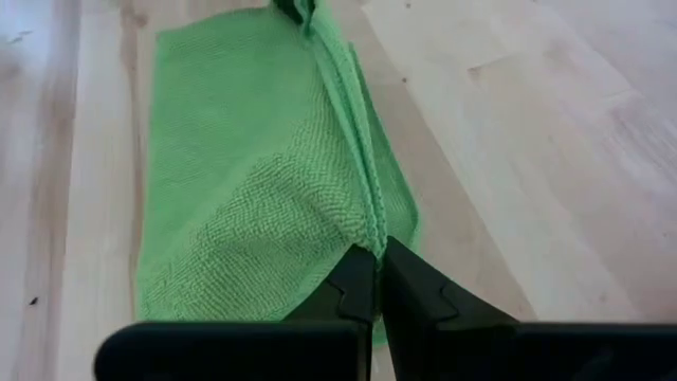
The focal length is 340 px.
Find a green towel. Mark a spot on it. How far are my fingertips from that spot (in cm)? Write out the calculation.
Where the fingertips would meet: pixel (373, 251), depth ≈ 10.9 cm
Green towel: pixel (276, 61), depth ≈ 23.9 cm
Ahead = object depth - fingertip depth = 23.9 - 10.9 = 13.0 cm
Right of the fingertips ≈ -5.5 cm
Down from the fingertips ≈ -11.1 cm
Distance = √(ahead² + right² + down²) = √(13.0² + (-5.5)² + (-11.1)²) = 18.0 cm
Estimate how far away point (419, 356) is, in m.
0.07
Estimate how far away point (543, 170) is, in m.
0.20
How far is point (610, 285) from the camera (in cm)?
17.0
